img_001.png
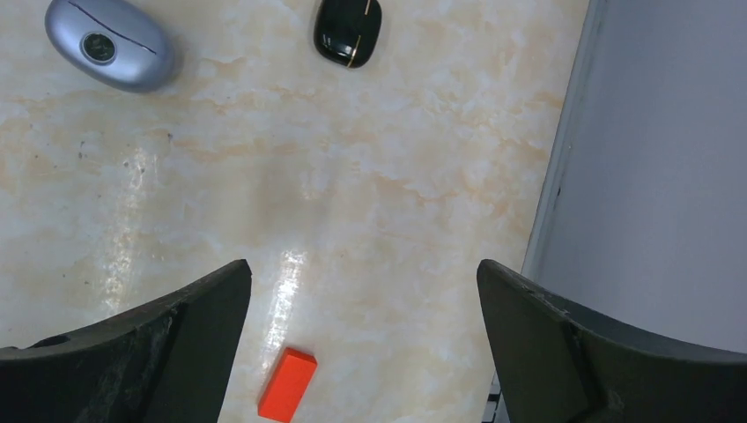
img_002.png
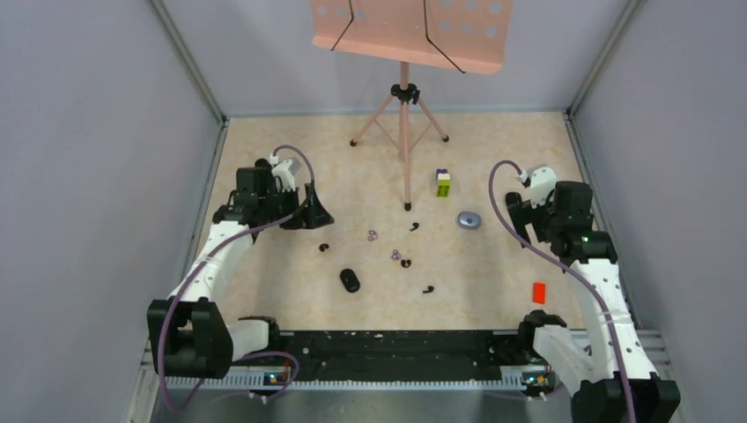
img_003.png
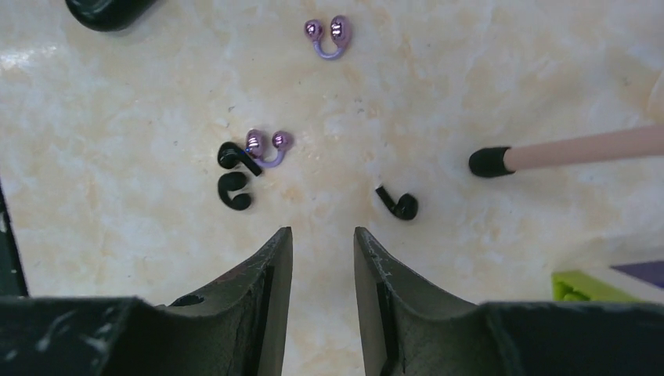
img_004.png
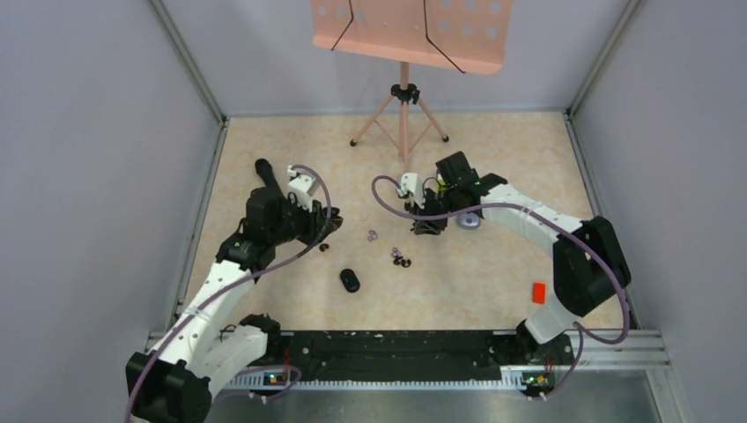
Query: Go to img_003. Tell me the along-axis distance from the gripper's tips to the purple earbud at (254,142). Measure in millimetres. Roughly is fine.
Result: Approx. 86 millimeters.
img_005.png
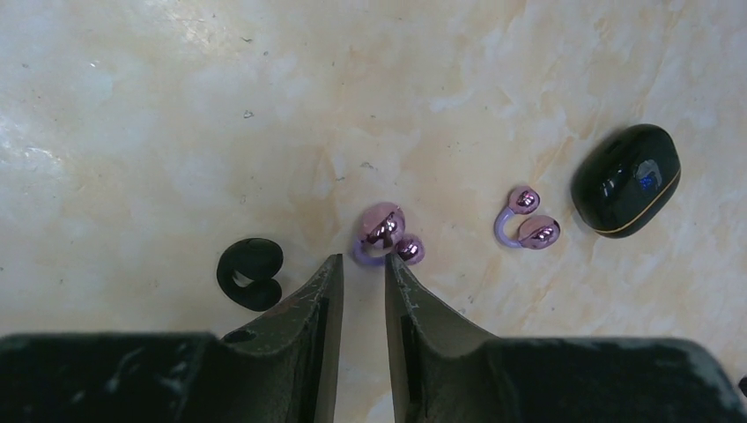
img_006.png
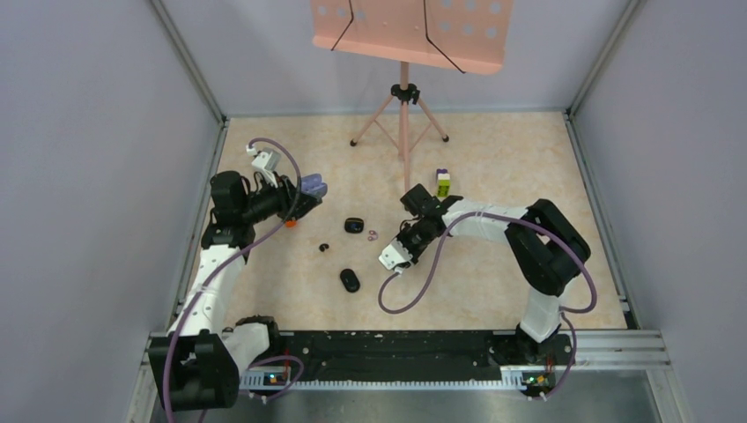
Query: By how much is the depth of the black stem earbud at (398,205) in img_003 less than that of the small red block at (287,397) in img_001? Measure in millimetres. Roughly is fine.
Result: 56 millimeters.
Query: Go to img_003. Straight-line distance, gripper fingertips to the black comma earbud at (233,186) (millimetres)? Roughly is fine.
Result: Approx. 102 millimeters.
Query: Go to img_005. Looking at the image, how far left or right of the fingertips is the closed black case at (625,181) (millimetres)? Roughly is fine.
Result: 118 millimeters right.
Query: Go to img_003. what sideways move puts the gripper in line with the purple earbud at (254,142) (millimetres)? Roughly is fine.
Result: 46 millimeters left.
